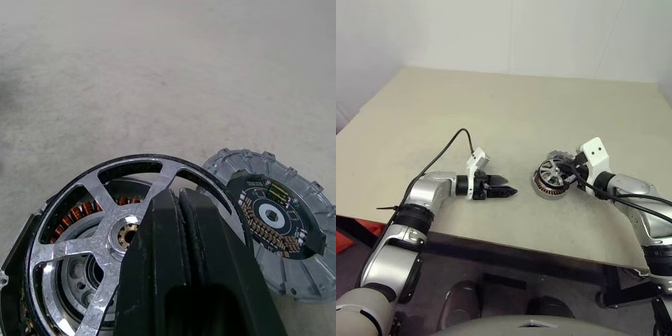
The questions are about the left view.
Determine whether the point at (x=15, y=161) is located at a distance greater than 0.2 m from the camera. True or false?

False

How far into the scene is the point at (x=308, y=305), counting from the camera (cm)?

12.8 cm

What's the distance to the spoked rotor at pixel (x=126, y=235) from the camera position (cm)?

9.6 cm

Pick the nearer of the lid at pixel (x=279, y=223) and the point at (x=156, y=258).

The point at (x=156, y=258)

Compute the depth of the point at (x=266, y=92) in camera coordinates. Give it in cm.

22.5 cm

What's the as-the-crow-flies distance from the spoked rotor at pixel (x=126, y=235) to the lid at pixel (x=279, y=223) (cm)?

8.0 cm

